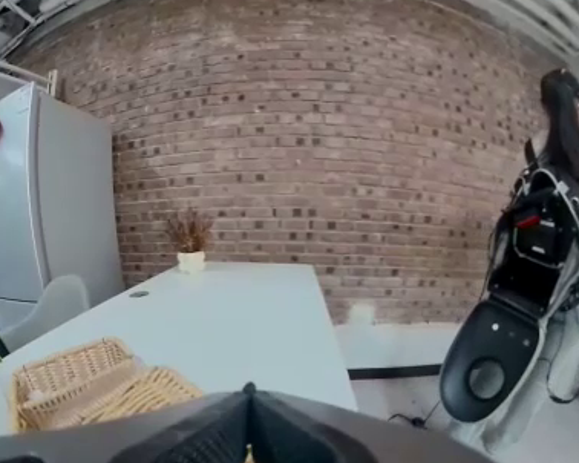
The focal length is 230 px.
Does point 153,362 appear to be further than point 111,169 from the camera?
No

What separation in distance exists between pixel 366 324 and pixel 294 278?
739 mm

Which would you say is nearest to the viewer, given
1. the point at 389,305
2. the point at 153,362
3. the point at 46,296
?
the point at 153,362

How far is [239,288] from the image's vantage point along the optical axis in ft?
2.244

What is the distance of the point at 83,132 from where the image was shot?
817mm

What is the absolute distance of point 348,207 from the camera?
122.3 cm

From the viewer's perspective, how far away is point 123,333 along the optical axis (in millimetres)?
364

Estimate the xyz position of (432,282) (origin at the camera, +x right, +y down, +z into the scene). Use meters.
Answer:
(0.858, 0.273, 1.280)

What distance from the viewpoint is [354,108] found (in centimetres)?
118.6

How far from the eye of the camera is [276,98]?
1160mm

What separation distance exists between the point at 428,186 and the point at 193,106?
132.1 cm

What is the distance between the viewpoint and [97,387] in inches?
5.39

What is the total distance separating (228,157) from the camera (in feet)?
3.839

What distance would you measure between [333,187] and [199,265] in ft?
2.498

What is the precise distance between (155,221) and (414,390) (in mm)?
1889

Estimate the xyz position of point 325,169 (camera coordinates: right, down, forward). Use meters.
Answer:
(0.185, -0.317, 1.202)

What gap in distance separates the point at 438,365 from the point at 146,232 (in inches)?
82.58

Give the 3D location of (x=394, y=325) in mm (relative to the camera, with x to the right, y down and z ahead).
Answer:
(652, 544, 1297)

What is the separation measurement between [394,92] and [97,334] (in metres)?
1.609

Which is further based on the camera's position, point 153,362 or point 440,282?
point 440,282

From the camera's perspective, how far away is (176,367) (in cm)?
28.8

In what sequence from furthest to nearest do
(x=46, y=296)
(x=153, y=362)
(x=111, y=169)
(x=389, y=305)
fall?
(x=389, y=305) > (x=111, y=169) > (x=46, y=296) > (x=153, y=362)

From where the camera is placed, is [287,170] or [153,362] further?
[287,170]
